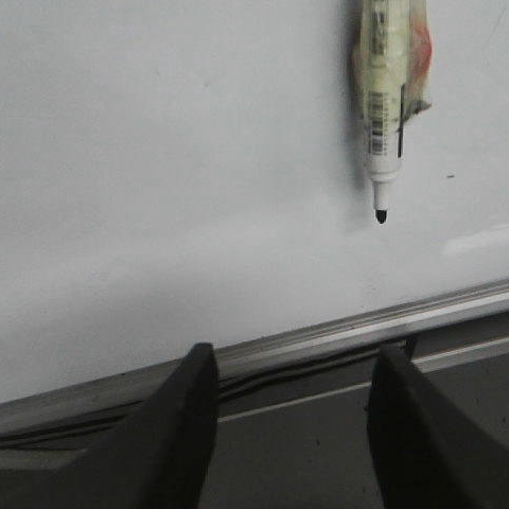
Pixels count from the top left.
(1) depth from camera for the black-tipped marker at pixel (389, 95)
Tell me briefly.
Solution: 0.192 metres from the camera.
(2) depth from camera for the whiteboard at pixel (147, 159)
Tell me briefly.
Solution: 0.207 metres from the camera.
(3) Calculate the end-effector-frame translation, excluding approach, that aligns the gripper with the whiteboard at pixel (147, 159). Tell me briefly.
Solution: Correction is 0.056 metres left and 0.026 metres up.
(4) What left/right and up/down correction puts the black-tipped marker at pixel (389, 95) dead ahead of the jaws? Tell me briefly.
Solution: Shift it 0.036 metres right and 0.052 metres up.
